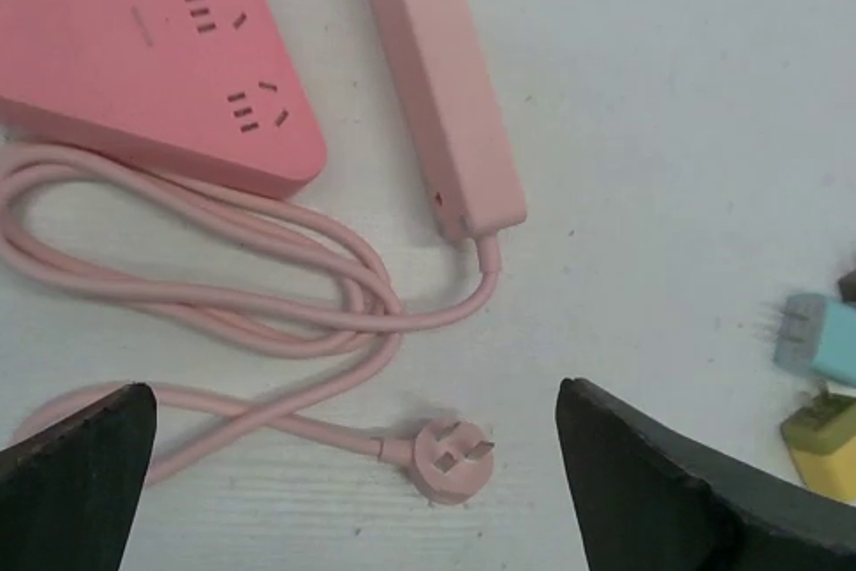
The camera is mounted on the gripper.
Input: Tell me the distance from the camera to the pink triangular socket block. I need it in centimeters.
Output: ~25.1 centimeters
Input: Is the pink triangular socket block rightward of where the gripper currently is? Reply YES or NO.
Output: NO
